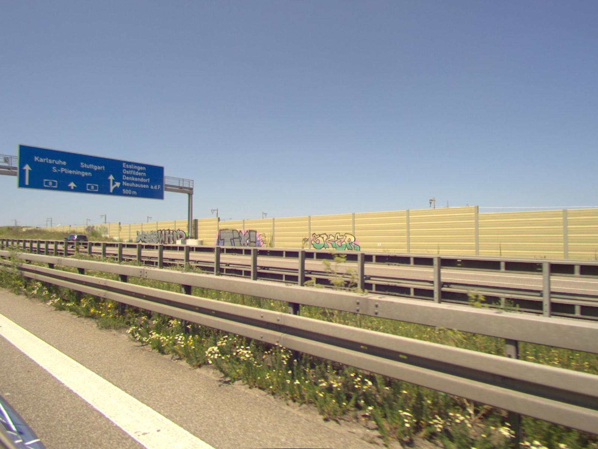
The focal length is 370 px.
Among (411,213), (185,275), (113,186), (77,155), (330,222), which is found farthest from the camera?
(113,186)

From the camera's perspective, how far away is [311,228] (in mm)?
35248

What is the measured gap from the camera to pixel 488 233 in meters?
25.1

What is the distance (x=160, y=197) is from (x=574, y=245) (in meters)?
40.0

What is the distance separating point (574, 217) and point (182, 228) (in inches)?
1710

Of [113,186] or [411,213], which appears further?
[113,186]

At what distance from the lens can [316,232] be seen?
34.9 meters

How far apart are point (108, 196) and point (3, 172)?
9115 mm

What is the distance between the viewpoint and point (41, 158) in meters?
35.4

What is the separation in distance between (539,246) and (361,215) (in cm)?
1299

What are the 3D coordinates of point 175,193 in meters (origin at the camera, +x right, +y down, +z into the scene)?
(-15.46, -3.76, 46.55)

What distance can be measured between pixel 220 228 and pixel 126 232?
26.9 m

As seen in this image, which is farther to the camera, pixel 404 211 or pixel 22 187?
pixel 22 187

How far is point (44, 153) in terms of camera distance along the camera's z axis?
35.7m

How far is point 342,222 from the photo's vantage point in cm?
3294

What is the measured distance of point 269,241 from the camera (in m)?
39.3

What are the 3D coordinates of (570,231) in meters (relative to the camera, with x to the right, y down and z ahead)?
(16.10, 0.37, 22.19)

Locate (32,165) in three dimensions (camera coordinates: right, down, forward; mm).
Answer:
(-25000, -5391, 34920)

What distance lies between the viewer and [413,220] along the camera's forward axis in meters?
28.6

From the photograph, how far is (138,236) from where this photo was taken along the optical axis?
59852mm

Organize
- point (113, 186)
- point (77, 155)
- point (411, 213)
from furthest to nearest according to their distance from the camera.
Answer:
point (113, 186)
point (77, 155)
point (411, 213)

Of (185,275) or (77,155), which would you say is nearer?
(185,275)

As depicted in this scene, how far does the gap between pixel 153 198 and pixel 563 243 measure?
3954 centimetres
